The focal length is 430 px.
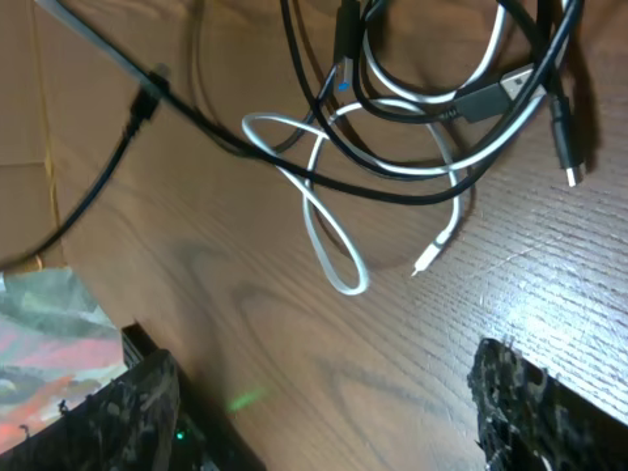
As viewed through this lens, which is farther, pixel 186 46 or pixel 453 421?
pixel 186 46

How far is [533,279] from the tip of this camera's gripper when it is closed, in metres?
0.127

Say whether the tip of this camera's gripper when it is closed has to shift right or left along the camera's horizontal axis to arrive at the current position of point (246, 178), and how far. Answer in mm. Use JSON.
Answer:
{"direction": "left", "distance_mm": 51}

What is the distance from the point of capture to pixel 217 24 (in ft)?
1.007

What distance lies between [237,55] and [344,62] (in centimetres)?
10.7

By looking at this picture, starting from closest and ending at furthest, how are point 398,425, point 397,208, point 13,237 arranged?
1. point 397,208
2. point 398,425
3. point 13,237

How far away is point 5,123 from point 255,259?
2.054ft

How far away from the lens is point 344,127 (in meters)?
0.239

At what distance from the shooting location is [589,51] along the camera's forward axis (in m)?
0.149

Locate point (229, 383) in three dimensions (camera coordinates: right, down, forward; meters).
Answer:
(-0.082, 0.143, 0.410)

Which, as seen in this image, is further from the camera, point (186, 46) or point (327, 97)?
point (186, 46)

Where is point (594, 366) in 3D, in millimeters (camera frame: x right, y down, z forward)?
(113, 53, 169)

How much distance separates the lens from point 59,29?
1.899ft

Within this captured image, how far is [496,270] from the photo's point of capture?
0.627ft

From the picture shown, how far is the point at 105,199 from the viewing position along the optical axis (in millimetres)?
572

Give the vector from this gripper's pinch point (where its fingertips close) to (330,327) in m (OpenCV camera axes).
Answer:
(0.011, 0.027, 0.189)

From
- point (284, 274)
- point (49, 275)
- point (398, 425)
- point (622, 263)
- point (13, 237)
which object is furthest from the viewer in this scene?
point (49, 275)

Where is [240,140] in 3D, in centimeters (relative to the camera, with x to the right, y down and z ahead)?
(-5.5, -7.1, 31.6)

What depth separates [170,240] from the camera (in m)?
0.444

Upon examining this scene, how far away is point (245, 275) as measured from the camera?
0.350m

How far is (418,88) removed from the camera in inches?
7.92

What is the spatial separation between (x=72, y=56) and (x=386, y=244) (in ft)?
1.783

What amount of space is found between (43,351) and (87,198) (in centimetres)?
45.1

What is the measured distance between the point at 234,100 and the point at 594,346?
10.42 inches

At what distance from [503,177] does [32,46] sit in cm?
78.9

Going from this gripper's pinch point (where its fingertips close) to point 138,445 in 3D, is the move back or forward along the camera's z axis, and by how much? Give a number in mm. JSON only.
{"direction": "back", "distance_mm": 17}

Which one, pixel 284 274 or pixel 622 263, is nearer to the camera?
pixel 622 263
